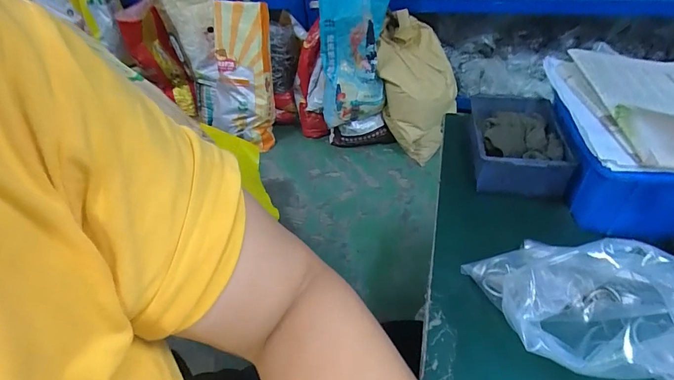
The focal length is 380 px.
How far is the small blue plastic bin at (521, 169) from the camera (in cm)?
44.4
